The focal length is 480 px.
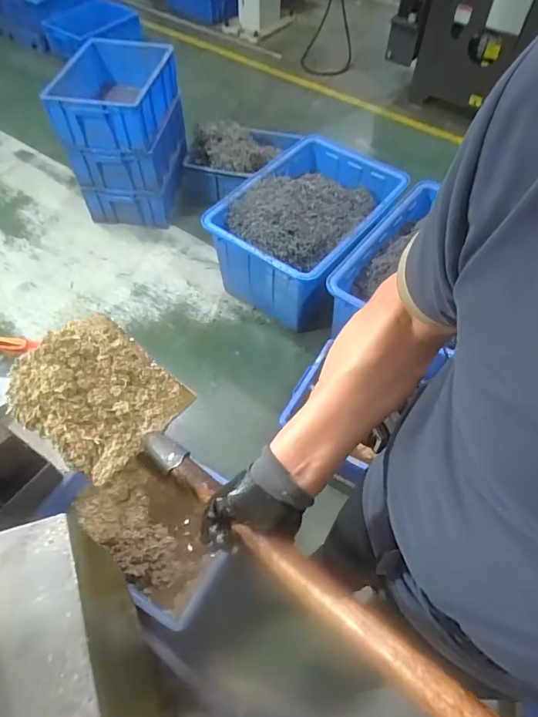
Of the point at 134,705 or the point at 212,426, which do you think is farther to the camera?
the point at 212,426

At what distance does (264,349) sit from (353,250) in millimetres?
451

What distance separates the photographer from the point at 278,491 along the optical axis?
46.7cm

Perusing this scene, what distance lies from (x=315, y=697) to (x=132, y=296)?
1.385m

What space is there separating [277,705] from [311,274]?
1138mm

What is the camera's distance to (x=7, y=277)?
6.051 ft

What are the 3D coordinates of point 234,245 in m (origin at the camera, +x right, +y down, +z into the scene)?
(-0.111, -0.364, 1.543)

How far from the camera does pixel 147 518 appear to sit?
1324 millimetres

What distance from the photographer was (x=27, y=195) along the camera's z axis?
6.848ft

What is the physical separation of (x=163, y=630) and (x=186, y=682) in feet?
0.409

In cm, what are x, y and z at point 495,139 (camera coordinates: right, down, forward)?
(11.7, -11.4, 24.8)

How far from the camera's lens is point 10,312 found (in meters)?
1.740

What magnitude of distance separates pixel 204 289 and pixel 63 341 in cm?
114.8

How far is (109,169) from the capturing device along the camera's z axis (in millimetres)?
1783

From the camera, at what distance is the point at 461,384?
12.20 inches

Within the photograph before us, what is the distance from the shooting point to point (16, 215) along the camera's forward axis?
201.8 centimetres

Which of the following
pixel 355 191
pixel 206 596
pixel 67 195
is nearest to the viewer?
pixel 206 596

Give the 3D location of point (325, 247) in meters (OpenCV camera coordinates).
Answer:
(0.180, -0.352, 1.523)

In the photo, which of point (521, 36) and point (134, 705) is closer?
point (134, 705)

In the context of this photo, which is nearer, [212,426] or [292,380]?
[212,426]

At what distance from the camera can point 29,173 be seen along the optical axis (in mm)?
2158

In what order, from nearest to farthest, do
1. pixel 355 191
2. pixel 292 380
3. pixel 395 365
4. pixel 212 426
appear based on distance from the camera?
pixel 395 365 → pixel 212 426 → pixel 292 380 → pixel 355 191

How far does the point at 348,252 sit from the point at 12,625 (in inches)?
50.47
